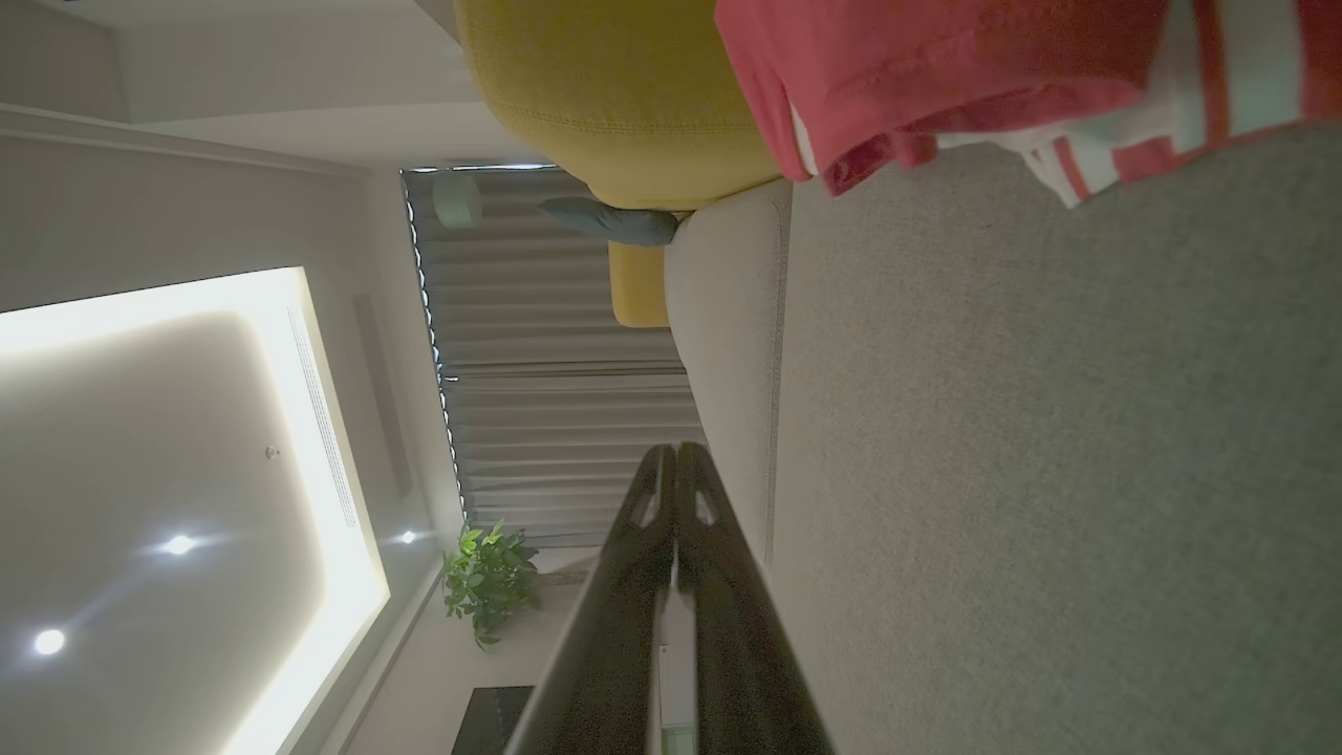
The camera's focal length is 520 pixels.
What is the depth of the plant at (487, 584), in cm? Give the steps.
Physical size ~ 61.6 cm
Endpoints: (444, 588), (533, 581)
Size in the image = sqrt((533 - 444)**2 + (588 - 581)**2) = 89 px
Depth = focal length * physical size / size in the image = 520 * 61.6 / 89 = 359.9 cm
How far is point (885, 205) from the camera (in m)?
0.228
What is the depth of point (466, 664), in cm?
332.9
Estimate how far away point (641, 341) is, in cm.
389.1
